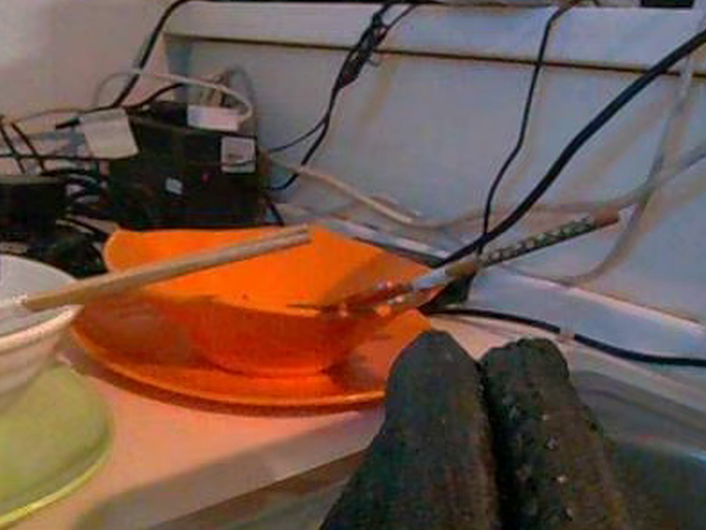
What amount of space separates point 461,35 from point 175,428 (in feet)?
1.213

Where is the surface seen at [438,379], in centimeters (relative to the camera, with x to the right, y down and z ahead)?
(1.0, 1.3, 8.0)

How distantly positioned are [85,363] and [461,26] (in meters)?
0.362

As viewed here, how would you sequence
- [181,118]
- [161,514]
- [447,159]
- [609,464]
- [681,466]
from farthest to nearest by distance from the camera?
1. [181,118]
2. [447,159]
3. [681,466]
4. [161,514]
5. [609,464]

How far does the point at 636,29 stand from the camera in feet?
1.487

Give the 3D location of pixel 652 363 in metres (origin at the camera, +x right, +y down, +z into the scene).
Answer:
(0.202, 0.066, 0.467)

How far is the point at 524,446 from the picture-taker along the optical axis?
68 millimetres

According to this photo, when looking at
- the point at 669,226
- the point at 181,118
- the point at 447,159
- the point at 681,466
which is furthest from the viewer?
the point at 181,118

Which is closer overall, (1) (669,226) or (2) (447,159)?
(1) (669,226)

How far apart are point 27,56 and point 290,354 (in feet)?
1.878

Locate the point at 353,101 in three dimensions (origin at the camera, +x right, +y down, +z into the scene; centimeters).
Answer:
(0.2, -14.7, 67.4)

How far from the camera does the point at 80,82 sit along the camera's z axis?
832mm

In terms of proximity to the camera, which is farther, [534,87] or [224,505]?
[534,87]

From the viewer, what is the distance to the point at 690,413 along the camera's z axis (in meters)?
0.403

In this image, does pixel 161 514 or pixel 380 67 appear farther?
pixel 380 67

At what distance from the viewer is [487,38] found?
0.541 meters

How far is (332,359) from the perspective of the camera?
0.407 metres

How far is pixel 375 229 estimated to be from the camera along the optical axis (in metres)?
0.650

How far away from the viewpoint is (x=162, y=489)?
0.295 meters

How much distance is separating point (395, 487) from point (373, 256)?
42.3 centimetres

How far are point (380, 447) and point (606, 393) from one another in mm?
388

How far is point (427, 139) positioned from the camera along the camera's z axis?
604 millimetres
